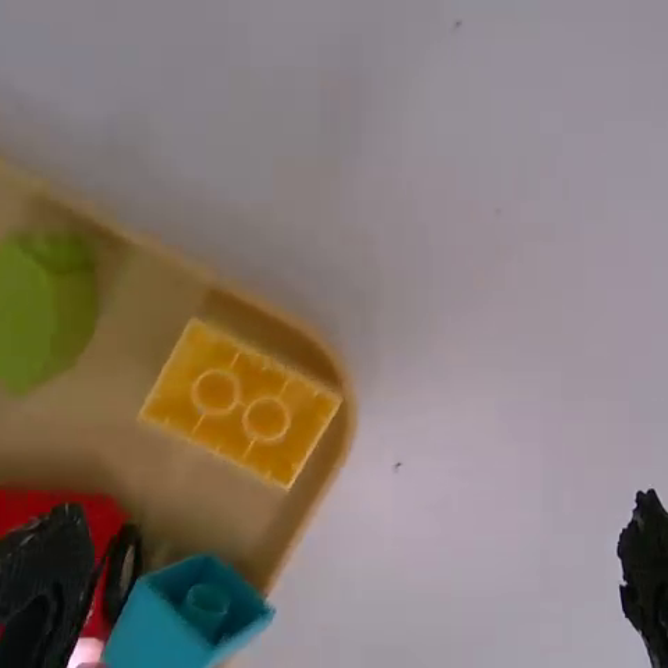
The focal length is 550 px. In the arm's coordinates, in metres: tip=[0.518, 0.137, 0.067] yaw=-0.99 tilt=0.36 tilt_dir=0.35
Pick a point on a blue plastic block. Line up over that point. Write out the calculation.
Blue plastic block: pixel (170, 625)
Spot straight below the gripper: (334, 432)
Gap right in the picture ≈ -0.047 m
Gap up in the picture ≈ -0.052 m
Picture right, in the arm's axes = (cos(yaw), sin(yaw)) = (cos(-0.99), sin(-0.99)) = (0.549, -0.836)
Picture up, in the arm's axes = (-sin(yaw), cos(yaw)) = (0.836, 0.549)
Move = gap right × picture right + gap up × picture up = -0.047 × (0.549, -0.836) + (-0.052) × (0.836, 0.549) = (-0.069, 0.011) m
Goal = tip + move = (0.518, 0.137) + (-0.069, 0.011) = (0.449, 0.148) m
Length of the move = √((-0.069)² + 0.011²) = 0.070 m
Lined up already (within 0.02 m)? 0.070 ≥ 0.02, so no
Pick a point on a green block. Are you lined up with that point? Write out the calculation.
Green block: pixel (20, 309)
Spot straight below the gripper: (334, 432)
Gap right in the picture ≈ -0.079 m
Gap up in the picture ≈ 0.038 m
Picture right, in the arm's axes = (cos(yaw), sin(yaw)) = (cos(-0.99), sin(-0.99)) = (0.549, -0.836)
Picture up, in the arm's axes = (-sin(yaw), cos(yaw)) = (0.836, 0.549)
Move = gap right × picture right + gap up × picture up = -0.079 × (0.549, -0.836) + 0.038 × (0.836, 0.549) = (-0.012, 0.087) m
Goal = tip + move = (0.518, 0.137) + (-0.012, 0.087) = (0.506, 0.224) m
Length of the move = √((-0.012)² + 0.087²) = 0.088 m
Lined up (within 0.02 m)? 0.088 ≥ 0.02, so no
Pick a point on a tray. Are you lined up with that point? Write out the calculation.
Tray: pixel (71, 434)
Spot straight below the gripper: (334, 432)
Gap right in the picture ≈ -0.084 m
Gap up in the picture ≈ -0.004 m
Picture right, in the arm's axes = (cos(yaw), sin(yaw)) = (cos(-0.99), sin(-0.99)) = (0.549, -0.836)
Picture up, in the arm's axes = (-sin(yaw), cos(yaw)) = (0.836, 0.549)
Move = gap right × picture right + gap up × picture up = -0.084 × (0.549, -0.836) + (-0.004) × (0.836, 0.549) = (-0.049, 0.068) m
Goal = tip + move = (0.518, 0.137) + (-0.049, 0.068) = (0.469, 0.205) m
Length of the move = √((-0.049)² + 0.068²) = 0.084 m
Lined up (within 0.02 m)? 0.084 ≥ 0.02, so no
